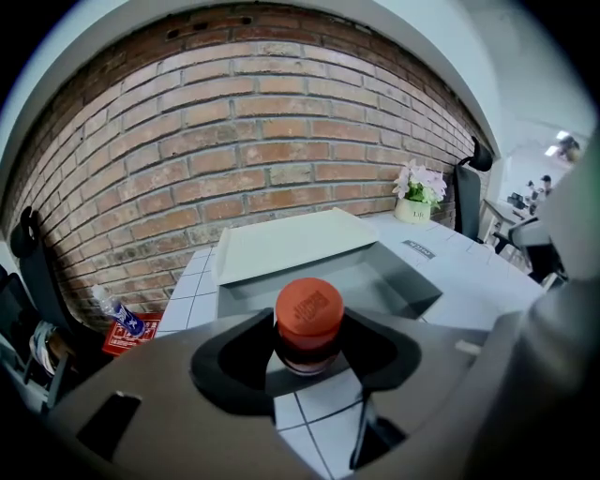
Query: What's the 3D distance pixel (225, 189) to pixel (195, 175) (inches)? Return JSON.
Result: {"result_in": 3.2}
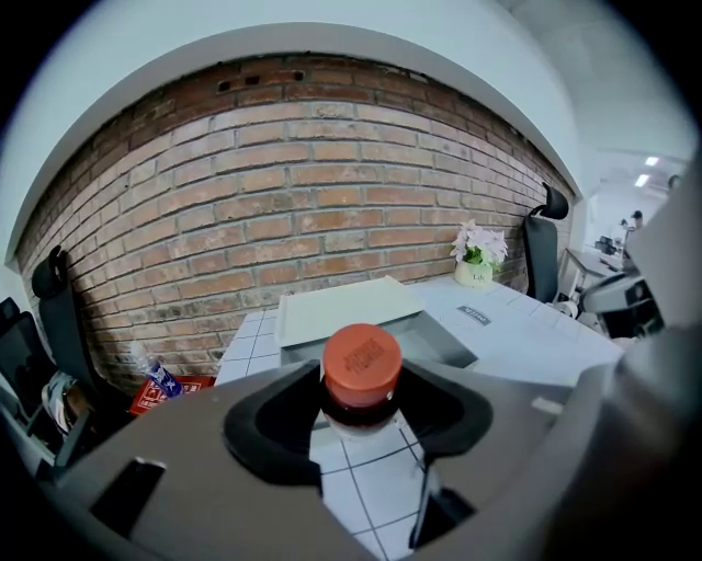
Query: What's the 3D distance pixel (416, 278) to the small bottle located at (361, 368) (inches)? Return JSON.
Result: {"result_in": 20.7}
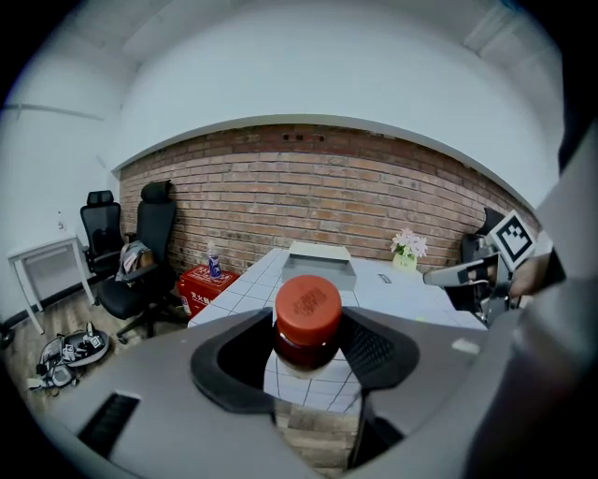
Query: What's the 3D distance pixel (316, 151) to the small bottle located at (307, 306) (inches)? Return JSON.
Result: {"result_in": 30.8}
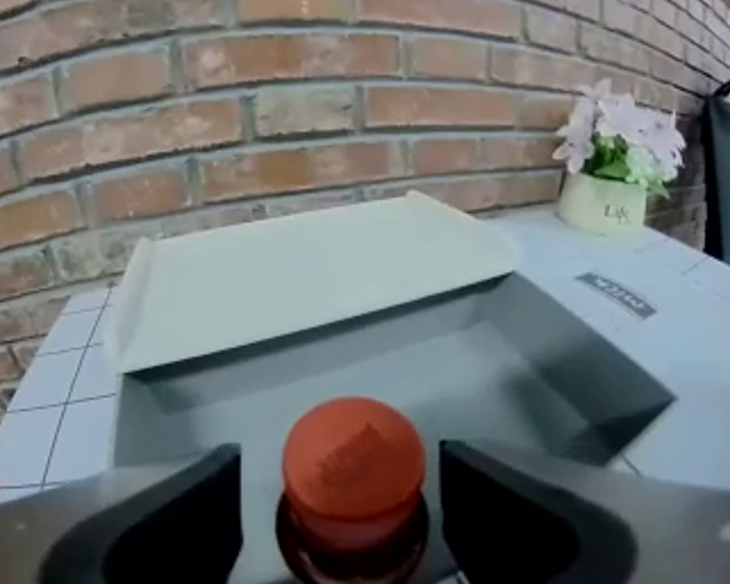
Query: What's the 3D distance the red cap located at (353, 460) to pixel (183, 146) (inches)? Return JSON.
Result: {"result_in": 13.6}
